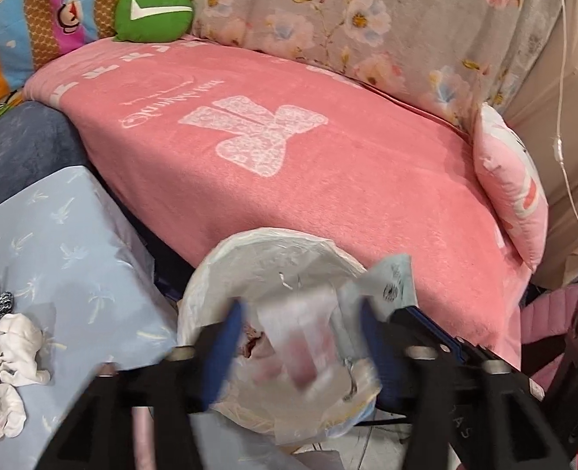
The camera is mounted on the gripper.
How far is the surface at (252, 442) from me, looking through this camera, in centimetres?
About 19.5 centimetres.
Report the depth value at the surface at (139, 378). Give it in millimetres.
About 71 millimetres.
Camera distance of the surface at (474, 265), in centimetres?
About 36.6 centimetres.
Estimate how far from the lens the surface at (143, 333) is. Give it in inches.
About 9.3 inches.
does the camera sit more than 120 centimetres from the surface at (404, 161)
No.
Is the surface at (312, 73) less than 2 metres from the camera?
Yes.
